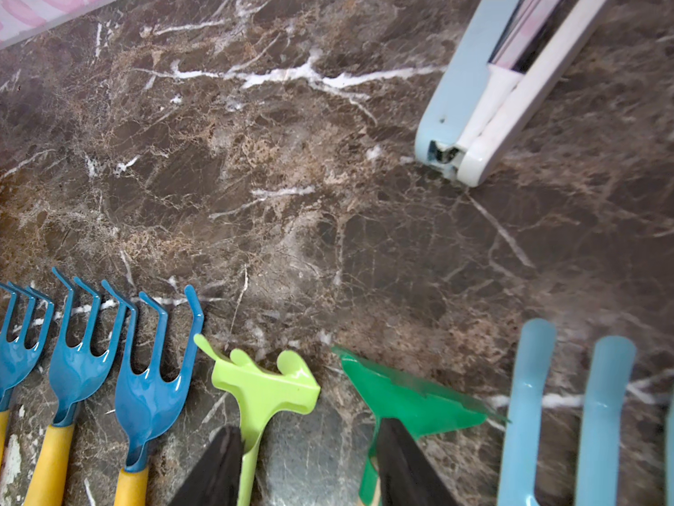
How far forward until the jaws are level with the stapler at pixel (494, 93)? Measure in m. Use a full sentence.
The forward distance from the fingertips along the approach axis to the stapler at pixel (494, 93) is 0.095 m.
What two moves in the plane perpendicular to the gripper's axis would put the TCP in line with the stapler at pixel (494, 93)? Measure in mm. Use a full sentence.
To center the stapler at pixel (494, 93) on the tool axis, the gripper moves 82 mm right and 94 mm up.
